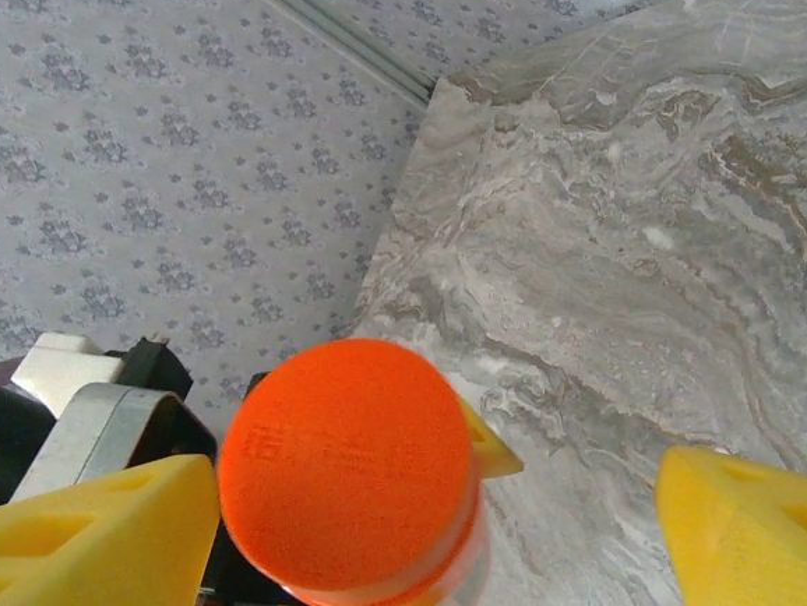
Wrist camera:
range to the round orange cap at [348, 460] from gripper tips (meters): 0.016
